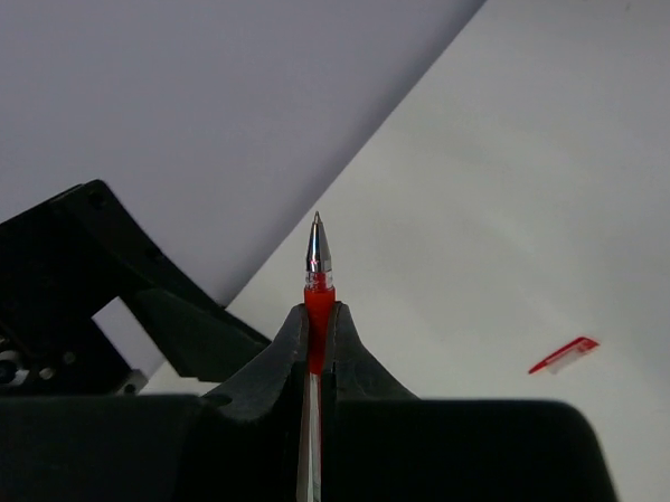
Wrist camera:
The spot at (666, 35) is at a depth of 376 millimeters.
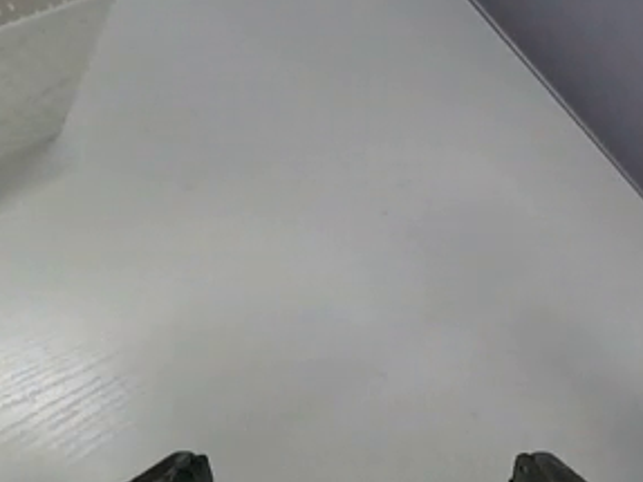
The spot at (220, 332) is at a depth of 463 millimeters.
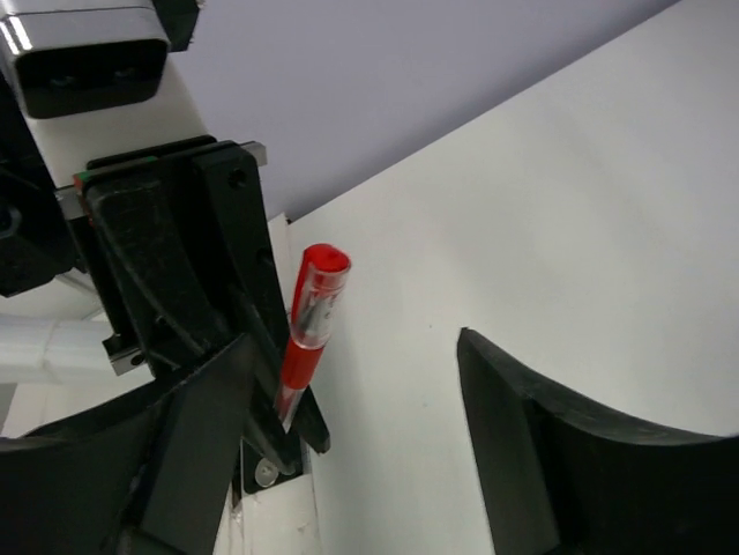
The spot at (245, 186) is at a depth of 173 millimeters.
